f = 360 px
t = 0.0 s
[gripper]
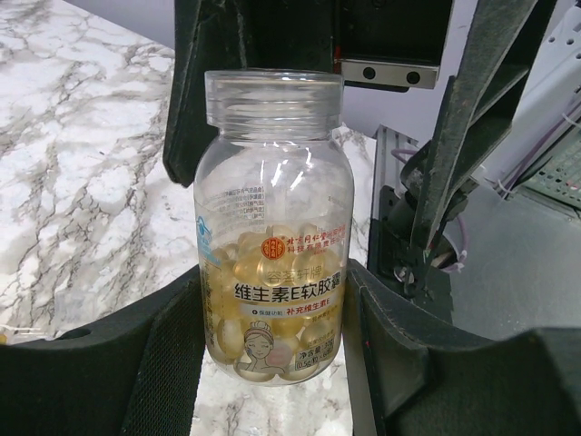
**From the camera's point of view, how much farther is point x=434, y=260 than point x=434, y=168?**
About 43.6 cm.

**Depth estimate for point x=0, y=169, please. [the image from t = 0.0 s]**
Close to 38.0 cm.

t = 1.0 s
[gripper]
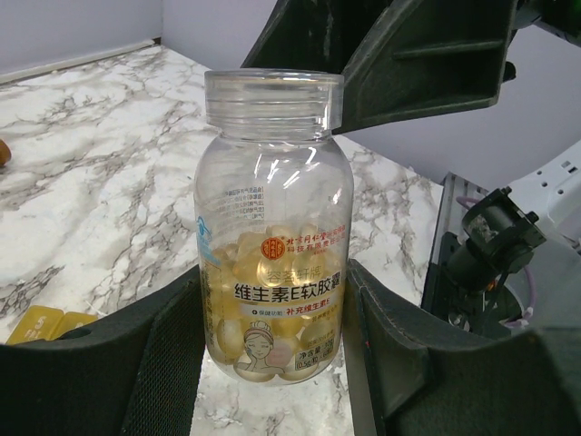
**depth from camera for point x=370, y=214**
Roughly 58.8 cm from the viewpoint.

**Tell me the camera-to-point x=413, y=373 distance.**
About 6.1 cm.

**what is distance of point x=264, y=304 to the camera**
Its depth is about 10.0 cm.

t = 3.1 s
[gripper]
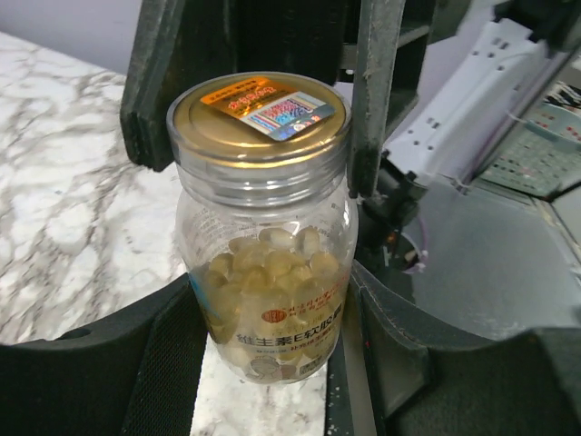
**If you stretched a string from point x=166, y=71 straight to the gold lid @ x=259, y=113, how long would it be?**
I'd say 2.1 cm.

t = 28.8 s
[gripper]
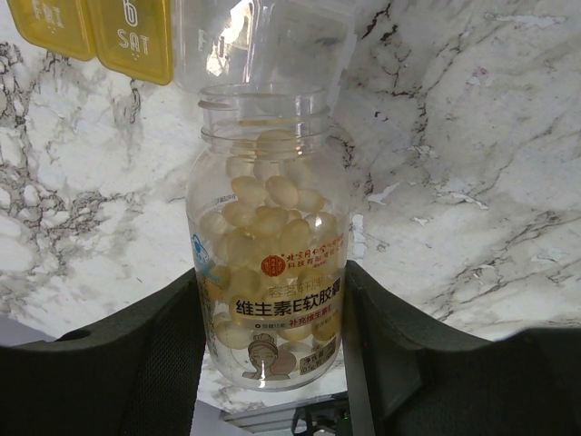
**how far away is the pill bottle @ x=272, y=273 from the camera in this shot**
10.0 cm or so.

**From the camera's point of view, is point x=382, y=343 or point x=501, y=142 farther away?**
The farther one is point x=501, y=142.

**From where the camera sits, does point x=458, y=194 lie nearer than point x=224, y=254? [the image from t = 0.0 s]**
no

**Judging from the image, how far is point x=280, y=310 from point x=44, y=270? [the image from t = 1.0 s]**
Around 35.8 cm, point to point.

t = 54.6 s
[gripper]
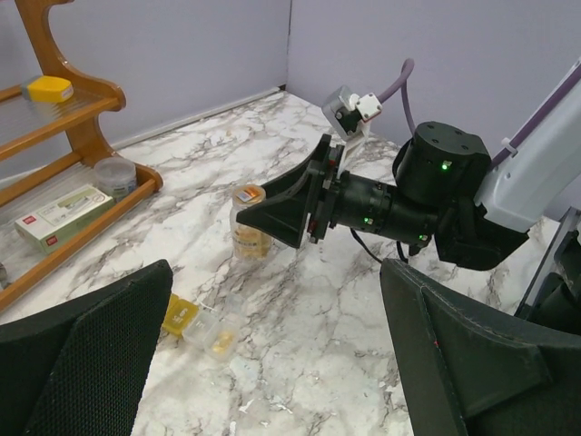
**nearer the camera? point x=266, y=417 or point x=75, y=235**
Point x=266, y=417 is nearer.

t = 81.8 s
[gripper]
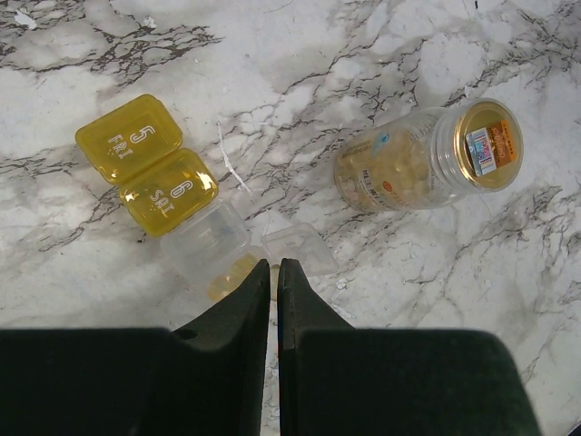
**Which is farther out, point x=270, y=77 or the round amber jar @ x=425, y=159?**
Point x=270, y=77, it's more distant.

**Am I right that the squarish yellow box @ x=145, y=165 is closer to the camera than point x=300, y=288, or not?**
no

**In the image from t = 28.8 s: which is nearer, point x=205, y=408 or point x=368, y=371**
Looks like point x=368, y=371.

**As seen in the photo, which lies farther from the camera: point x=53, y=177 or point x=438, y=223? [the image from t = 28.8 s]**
Point x=53, y=177 is further away.

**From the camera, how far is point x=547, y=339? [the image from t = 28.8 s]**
3.4 cm, roughly.

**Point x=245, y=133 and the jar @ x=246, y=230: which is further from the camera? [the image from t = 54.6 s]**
The more distant is point x=245, y=133.

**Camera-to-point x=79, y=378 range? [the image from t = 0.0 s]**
It's about 5.3 cm away.

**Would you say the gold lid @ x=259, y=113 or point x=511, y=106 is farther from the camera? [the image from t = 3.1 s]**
Point x=511, y=106 is further.

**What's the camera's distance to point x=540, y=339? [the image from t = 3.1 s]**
That's 3.4 cm.

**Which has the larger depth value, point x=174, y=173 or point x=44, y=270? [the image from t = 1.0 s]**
Point x=174, y=173 sits farther back.

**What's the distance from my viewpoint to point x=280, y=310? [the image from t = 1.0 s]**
Its depth is about 10.1 cm.

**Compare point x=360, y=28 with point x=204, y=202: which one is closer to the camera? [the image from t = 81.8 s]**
Should be point x=204, y=202.

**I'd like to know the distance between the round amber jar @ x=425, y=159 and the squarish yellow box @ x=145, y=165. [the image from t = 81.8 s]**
I'd say 12.6 cm.

